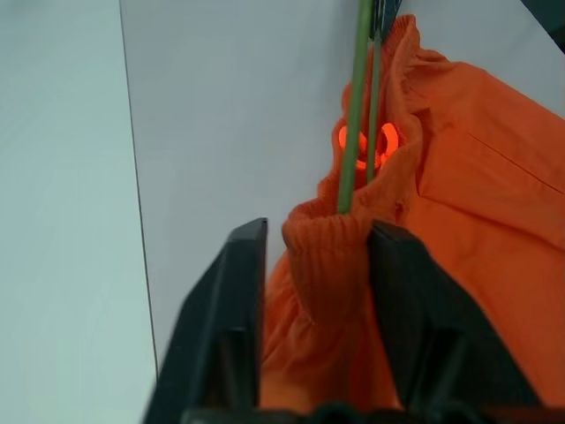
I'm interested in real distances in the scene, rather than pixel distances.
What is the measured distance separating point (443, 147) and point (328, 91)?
10.9 centimetres

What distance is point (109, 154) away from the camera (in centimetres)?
38.2

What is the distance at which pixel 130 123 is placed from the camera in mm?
387

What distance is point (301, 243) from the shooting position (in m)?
0.085

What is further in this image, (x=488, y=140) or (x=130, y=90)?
(x=130, y=90)

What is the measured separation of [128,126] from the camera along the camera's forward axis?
385 millimetres

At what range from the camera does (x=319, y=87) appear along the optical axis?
312 millimetres

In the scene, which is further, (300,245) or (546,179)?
(546,179)

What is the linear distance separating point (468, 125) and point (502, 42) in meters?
0.075

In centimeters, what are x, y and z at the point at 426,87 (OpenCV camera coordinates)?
(11.7, -10.1, 28.1)

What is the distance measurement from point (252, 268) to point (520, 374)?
0.175ft

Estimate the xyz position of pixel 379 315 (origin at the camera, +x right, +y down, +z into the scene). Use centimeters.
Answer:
(2.3, 2.4, 8.2)

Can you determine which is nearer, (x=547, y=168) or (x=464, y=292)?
(x=464, y=292)

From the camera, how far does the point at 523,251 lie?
23.7cm

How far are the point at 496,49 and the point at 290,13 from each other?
0.637ft

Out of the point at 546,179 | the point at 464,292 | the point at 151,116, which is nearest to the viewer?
the point at 464,292

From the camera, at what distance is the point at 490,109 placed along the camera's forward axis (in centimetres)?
26.1

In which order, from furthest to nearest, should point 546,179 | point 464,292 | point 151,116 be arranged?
1. point 151,116
2. point 546,179
3. point 464,292

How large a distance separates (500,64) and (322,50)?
0.148m

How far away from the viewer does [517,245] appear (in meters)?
0.240

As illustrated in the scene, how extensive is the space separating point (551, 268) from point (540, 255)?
10 mm

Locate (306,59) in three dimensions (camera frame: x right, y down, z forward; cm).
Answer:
(2.3, -14.4, 32.7)

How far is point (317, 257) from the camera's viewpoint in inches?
3.40
